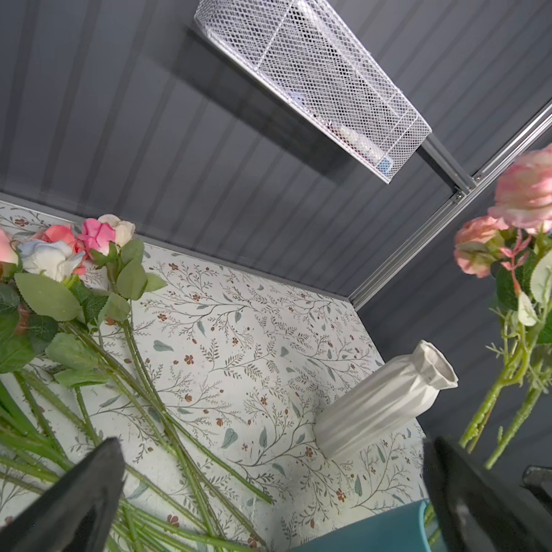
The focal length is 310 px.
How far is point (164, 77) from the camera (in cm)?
46.6
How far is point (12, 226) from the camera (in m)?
0.45
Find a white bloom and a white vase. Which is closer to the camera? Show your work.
White bloom: pixel (123, 227), depth: about 51.0 cm
White vase: pixel (396, 393), depth: about 44.7 cm
Compare the depths: 44.7 < 51.0
Answer: white vase
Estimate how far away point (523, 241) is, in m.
0.24
